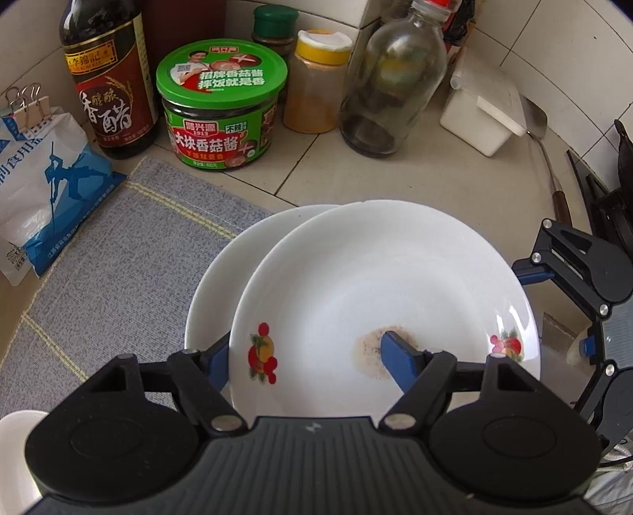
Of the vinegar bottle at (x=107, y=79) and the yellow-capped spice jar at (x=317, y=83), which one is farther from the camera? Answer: The yellow-capped spice jar.
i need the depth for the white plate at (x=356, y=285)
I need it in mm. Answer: 162 millimeters.
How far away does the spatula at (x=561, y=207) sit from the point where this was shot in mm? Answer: 306 millimeters.
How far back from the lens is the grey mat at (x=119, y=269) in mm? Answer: 180 millimeters.
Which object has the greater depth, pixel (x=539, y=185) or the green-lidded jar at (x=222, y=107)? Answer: Pixel (x=539, y=185).
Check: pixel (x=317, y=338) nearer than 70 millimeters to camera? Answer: No.
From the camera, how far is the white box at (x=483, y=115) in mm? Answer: 278 millimeters.
